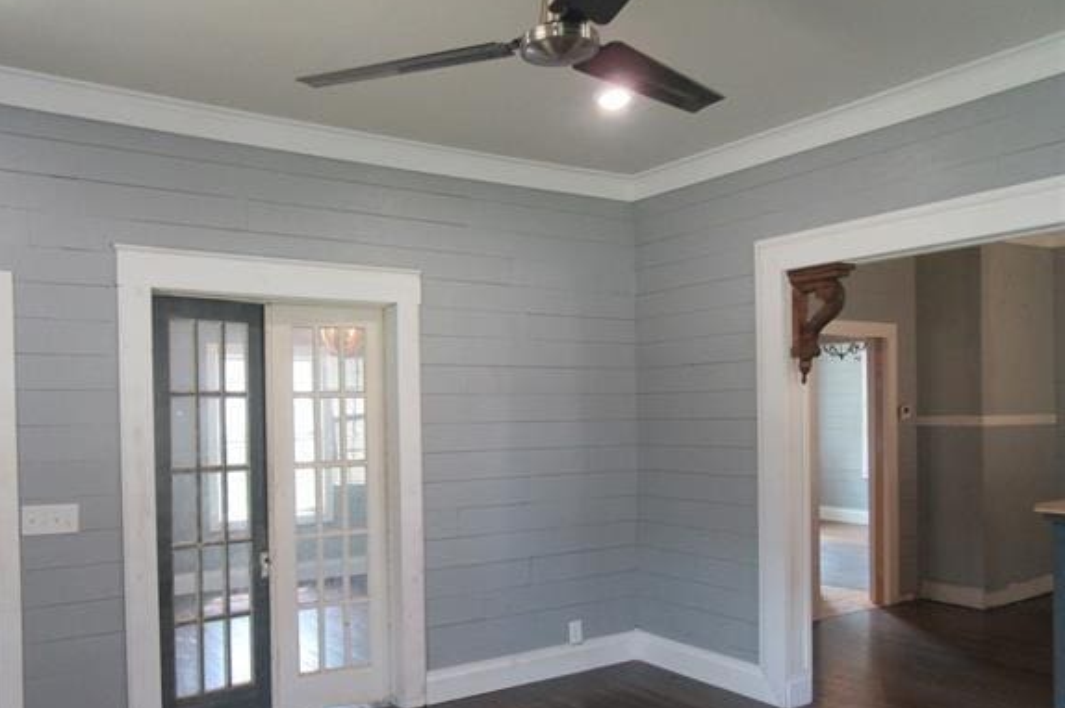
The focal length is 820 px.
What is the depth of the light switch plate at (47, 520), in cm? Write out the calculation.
Opposite edges: (20, 520), (80, 518)
True size ≈ 24.6 cm
Apparent size = √((80 - 20)² + (520 - 518)²) = 60 px
Depth = focal length · true size / apparent size = 820 · 24.6 / 60 = 336.2 cm
